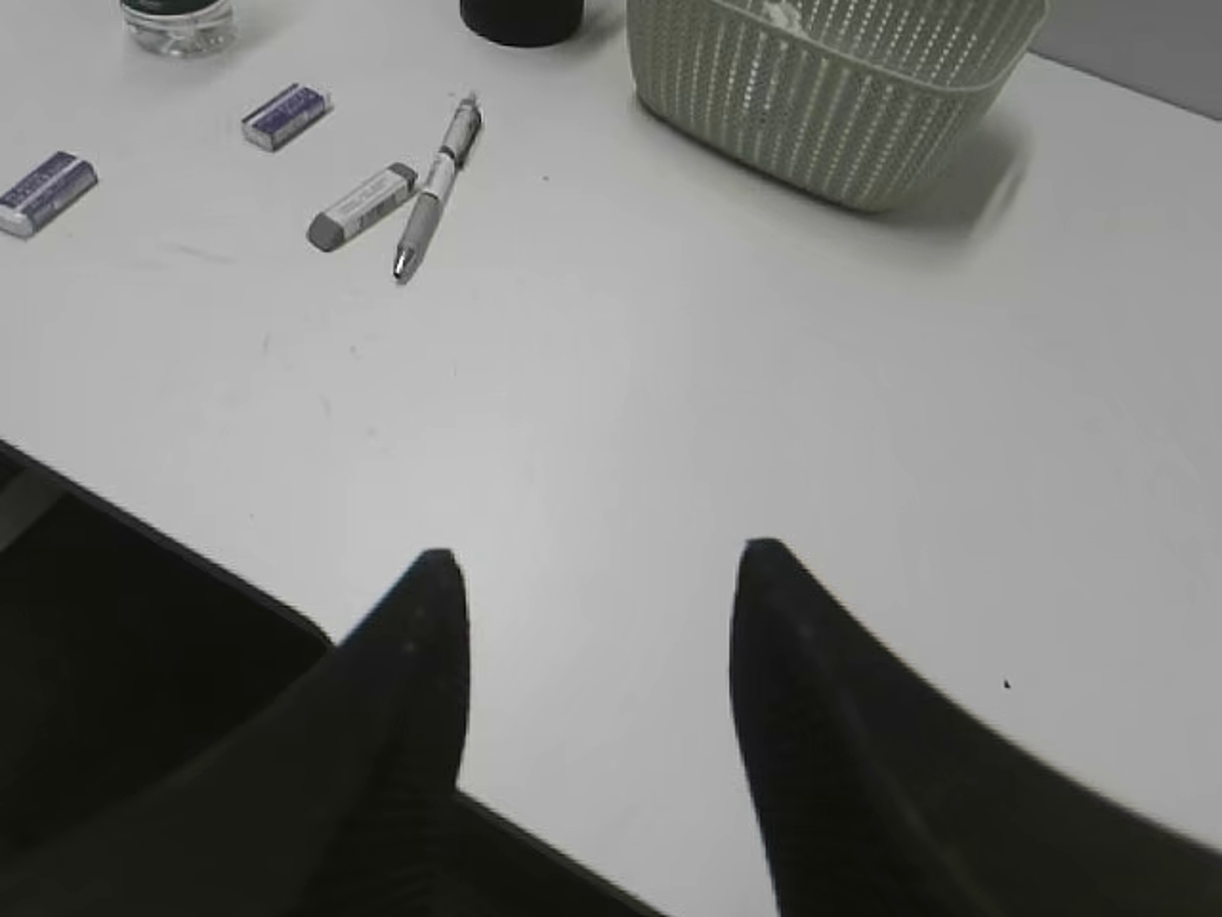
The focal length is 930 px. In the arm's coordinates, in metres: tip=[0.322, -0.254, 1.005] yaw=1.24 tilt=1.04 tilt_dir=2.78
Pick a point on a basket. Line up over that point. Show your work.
Basket: at (842, 96)
Going straight down, the gripper lands at: (560, 902)
Error right in the image ≈ 0.128 m
Error up in the image ≈ 0.338 m
Image right, in the arm's axes = (cos(yaw), sin(yaw)) = (cos(1.24), sin(1.24)) = (0.325, 0.946)
Image up, in the arm's axes = (-sin(yaw), cos(yaw)) = (-0.946, 0.325)
Move = error right × image right + error up × image up = 0.128 × (0.325, 0.946) + 0.338 × (-0.946, 0.325) = (-0.278, 0.231) m
Goal = tip + move = (0.322, -0.254) + (-0.278, 0.231) = (0.044, -0.023) m
Distance to move = √((-0.278)² + 0.231²) = 0.361 m
Lined up already (within 0.02 m)? 0.361 ≥ 0.02, so no
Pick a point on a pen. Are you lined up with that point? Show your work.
Pen: at (438, 186)
Going straight down, the gripper lands at: (560, 902)
Error right in the image ≈ -0.067 m
Error up in the image ≈ 0.328 m
Image right, in the arm's axes = (cos(yaw), sin(yaw)) = (cos(1.24), sin(1.24)) = (0.325, 0.946)
Image up, in the arm's axes = (-sin(yaw), cos(yaw)) = (-0.946, 0.325)
Move = error right × image right + error up × image up = -0.067 × (0.325, 0.946) + 0.328 × (-0.946, 0.325) = (-0.332, 0.043) m
Goal = tip + move = (0.322, -0.254) + (-0.332, 0.043) = (-0.010, -0.211) m
Distance to move = √((-0.332)² + 0.043²) = 0.335 m
Lined up (within 0.02 m)? 0.335 ≥ 0.02, so no
